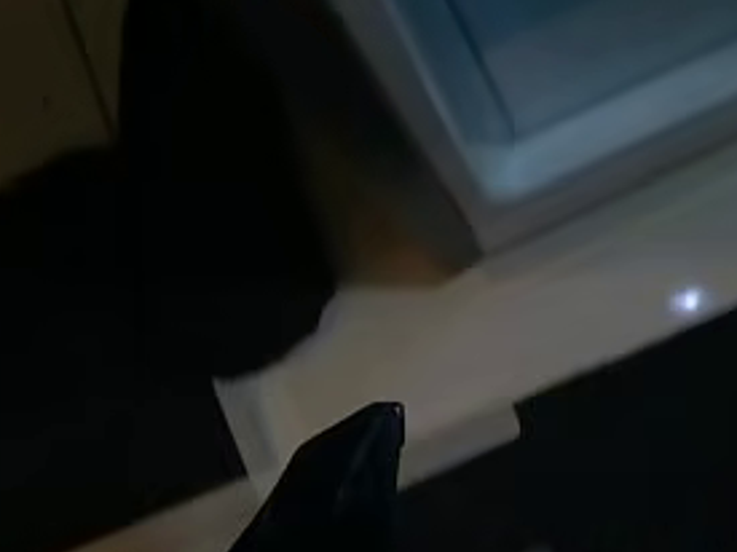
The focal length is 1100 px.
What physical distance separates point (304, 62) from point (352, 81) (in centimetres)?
2.2

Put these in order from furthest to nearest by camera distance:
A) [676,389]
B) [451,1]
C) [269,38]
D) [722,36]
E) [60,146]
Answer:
1. [60,146]
2. [676,389]
3. [722,36]
4. [451,1]
5. [269,38]

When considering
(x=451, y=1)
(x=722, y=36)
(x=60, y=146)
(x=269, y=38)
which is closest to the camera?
(x=269, y=38)

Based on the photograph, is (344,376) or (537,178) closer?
(537,178)

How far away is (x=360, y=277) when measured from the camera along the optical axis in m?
0.541

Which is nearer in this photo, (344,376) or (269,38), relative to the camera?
(269,38)

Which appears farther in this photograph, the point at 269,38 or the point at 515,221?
the point at 515,221

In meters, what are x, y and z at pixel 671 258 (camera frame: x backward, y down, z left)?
(-0.504, -0.009, -0.145)

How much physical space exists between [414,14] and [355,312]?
0.255 m

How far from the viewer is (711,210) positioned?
50.3 centimetres

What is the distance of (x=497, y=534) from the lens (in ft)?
1.627

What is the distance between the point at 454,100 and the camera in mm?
369

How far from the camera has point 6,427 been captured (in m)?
0.570

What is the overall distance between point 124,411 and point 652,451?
0.260 metres

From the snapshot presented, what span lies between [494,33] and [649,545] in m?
0.249

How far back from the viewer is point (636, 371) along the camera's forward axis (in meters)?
0.496

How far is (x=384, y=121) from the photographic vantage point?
336 millimetres

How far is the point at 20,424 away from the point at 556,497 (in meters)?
0.271

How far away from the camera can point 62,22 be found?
0.616m

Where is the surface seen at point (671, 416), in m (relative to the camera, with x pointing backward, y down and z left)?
(-0.487, 0.065, -0.140)

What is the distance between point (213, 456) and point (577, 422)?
17.8 cm

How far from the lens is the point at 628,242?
51.0cm

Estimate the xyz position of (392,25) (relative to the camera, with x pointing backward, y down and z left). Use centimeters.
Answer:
(-29.2, -6.7, -0.7)
